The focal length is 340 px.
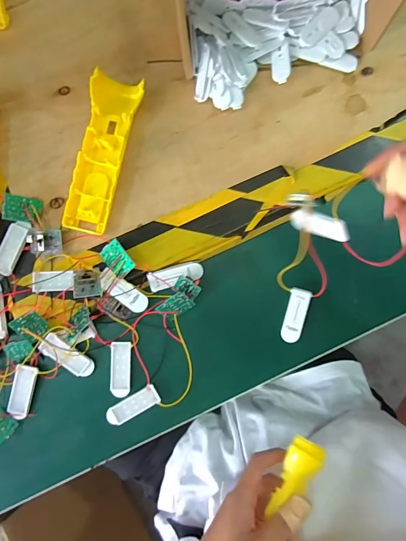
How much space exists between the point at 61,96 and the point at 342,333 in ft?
1.306

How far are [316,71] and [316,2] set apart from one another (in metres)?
0.066

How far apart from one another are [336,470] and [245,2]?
514mm

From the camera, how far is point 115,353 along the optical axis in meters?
0.360

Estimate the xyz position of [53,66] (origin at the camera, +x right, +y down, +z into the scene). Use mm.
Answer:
(-160, -218, 368)

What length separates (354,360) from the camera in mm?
481

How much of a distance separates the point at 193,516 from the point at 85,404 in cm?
22.5

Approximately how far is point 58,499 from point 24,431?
40.8cm

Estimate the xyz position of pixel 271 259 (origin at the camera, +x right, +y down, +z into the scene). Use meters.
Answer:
(0.075, -0.011, 0.365)

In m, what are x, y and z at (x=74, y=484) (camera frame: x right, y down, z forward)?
(-0.260, 0.436, 0.684)

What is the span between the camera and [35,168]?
362mm

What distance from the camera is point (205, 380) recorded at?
1.179ft

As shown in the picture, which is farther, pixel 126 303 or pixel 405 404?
pixel 405 404

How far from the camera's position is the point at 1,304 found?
348 millimetres

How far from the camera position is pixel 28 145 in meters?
0.361

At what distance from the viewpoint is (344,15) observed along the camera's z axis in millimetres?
354

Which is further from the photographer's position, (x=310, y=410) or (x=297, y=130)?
(x=310, y=410)

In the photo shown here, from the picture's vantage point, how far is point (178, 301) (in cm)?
35.0

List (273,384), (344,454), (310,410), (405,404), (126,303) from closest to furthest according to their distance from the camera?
(126,303)
(344,454)
(310,410)
(273,384)
(405,404)

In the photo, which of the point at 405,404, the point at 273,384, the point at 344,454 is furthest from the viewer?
the point at 405,404

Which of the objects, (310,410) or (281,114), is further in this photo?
(310,410)

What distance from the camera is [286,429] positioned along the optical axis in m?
0.428

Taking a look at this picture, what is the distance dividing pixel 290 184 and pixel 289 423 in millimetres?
303
